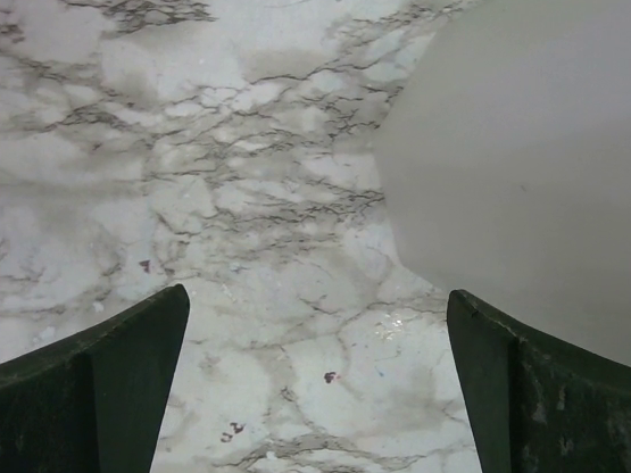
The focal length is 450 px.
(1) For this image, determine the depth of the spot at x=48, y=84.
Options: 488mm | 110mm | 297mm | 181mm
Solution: 297mm
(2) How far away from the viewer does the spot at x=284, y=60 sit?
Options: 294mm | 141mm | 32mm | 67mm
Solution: 294mm
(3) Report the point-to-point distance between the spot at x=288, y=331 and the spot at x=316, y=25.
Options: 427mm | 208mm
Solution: 208mm
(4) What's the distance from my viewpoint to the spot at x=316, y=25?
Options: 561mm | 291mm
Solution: 291mm
